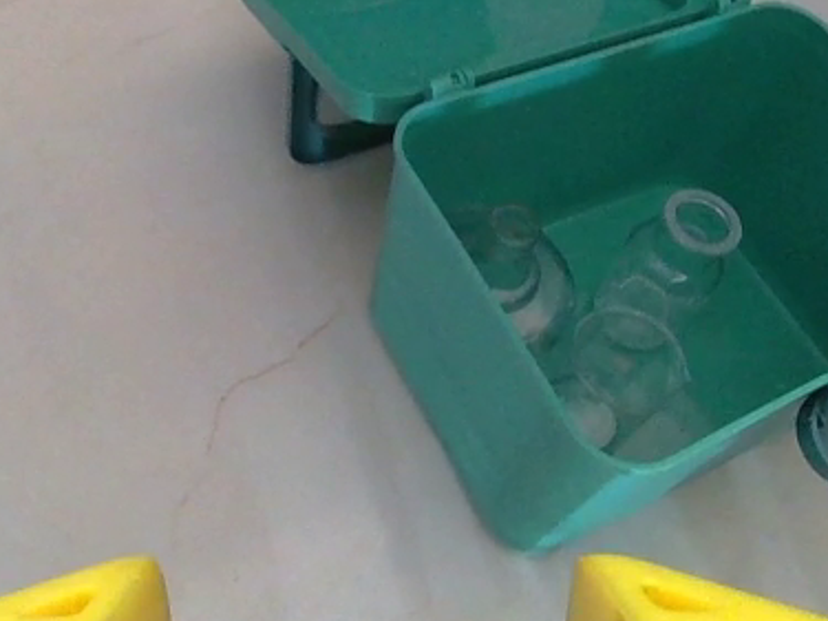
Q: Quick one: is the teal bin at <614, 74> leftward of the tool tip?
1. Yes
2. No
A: 2
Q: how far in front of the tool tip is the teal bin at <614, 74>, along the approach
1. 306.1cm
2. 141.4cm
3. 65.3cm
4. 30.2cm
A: 4
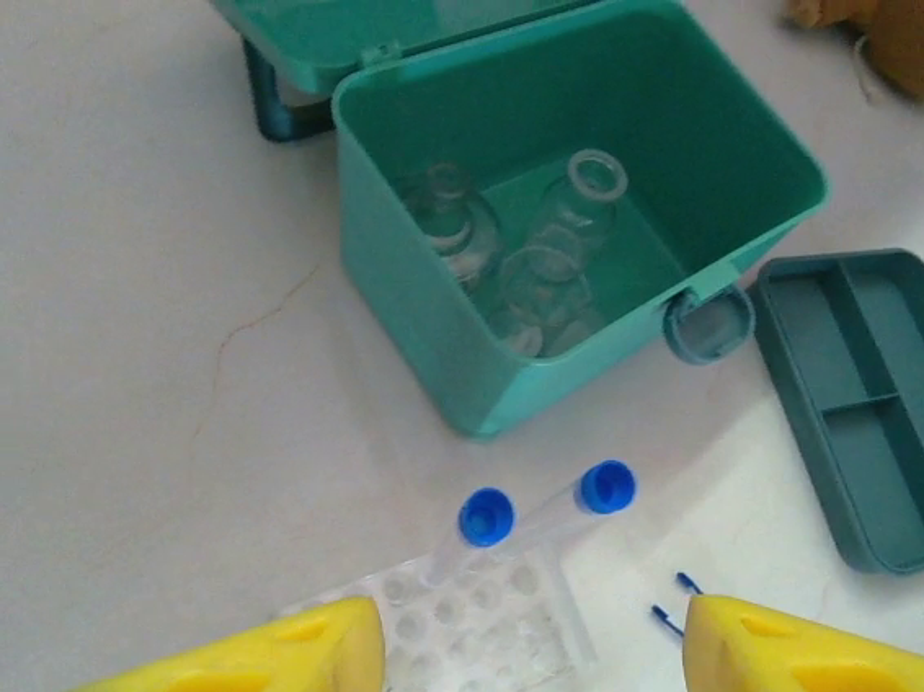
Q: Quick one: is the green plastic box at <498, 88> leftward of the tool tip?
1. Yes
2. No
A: 1
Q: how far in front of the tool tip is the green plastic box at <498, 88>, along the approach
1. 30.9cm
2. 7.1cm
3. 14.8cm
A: 1
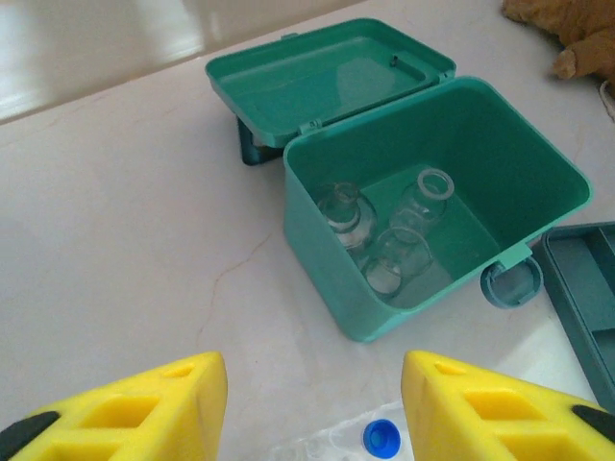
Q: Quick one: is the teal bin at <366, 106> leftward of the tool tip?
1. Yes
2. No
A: 2
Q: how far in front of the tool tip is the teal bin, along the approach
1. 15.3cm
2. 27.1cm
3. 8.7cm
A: 2
